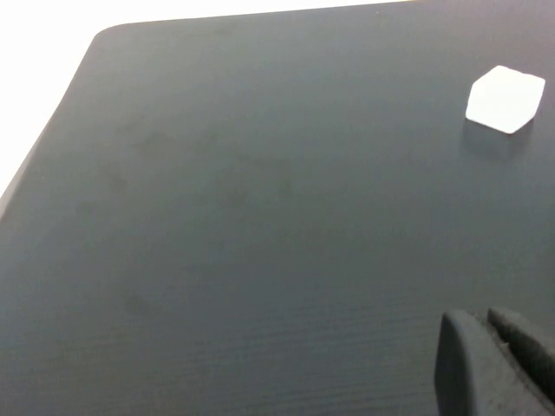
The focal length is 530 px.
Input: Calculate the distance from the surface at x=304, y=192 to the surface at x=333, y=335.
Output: I'd say 10.8 cm.
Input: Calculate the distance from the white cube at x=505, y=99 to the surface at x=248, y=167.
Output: I'd say 17.4 cm.
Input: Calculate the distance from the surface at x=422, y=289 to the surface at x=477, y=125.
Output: I'd say 16.4 cm.
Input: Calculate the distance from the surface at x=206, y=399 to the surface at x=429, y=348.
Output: I'd say 9.6 cm.
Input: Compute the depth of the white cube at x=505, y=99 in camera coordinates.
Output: I'd say 34.8 cm.
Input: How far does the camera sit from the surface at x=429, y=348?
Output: Looks like 22.8 cm.
